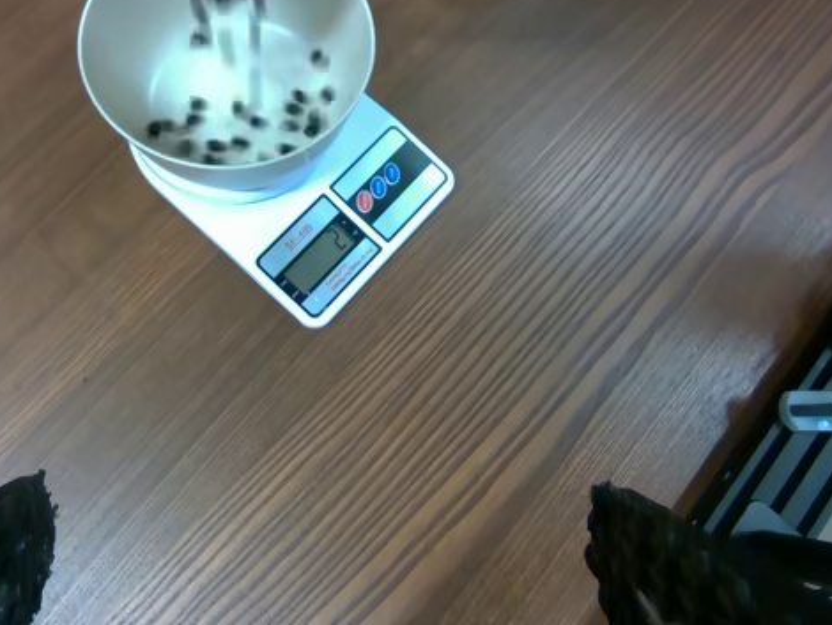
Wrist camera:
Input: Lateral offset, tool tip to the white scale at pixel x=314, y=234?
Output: left: 1.3 cm
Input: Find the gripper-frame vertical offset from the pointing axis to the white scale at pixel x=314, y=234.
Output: down: 5.2 cm
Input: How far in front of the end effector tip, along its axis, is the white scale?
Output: 29.3 cm
